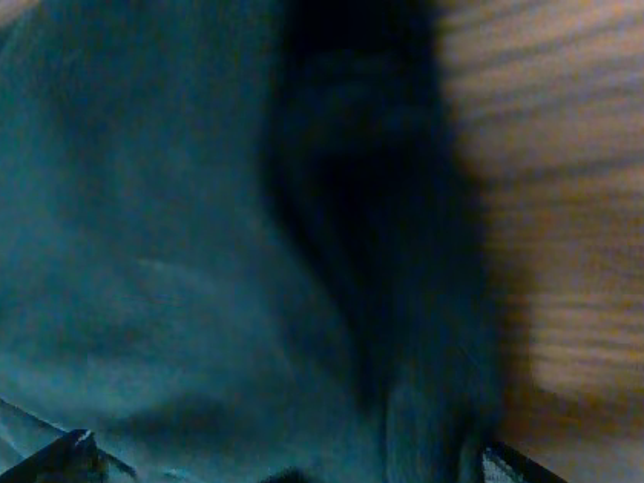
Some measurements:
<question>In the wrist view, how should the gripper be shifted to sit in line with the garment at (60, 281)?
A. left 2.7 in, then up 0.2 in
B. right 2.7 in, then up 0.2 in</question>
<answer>A</answer>
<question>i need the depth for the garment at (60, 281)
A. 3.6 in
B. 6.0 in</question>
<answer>B</answer>
